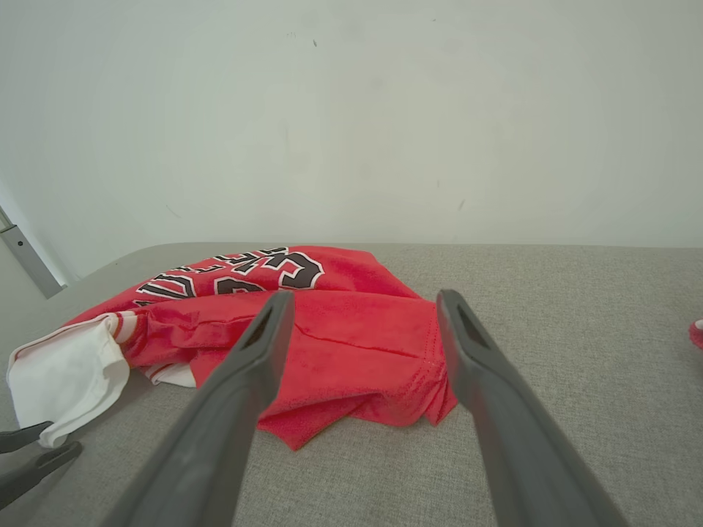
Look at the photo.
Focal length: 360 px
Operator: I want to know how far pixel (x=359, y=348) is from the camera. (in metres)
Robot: 0.226m, roughly.
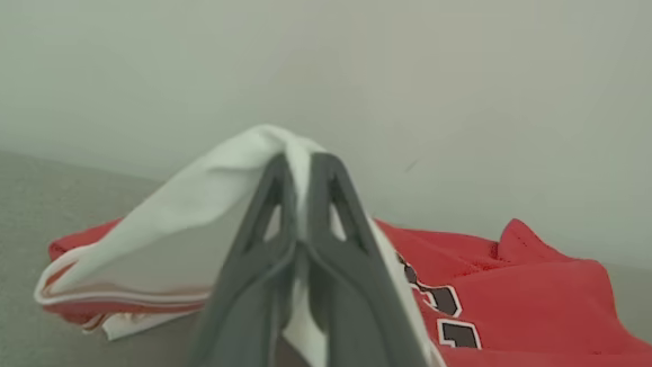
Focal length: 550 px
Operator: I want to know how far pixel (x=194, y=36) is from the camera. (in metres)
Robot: 0.465m, roughly.
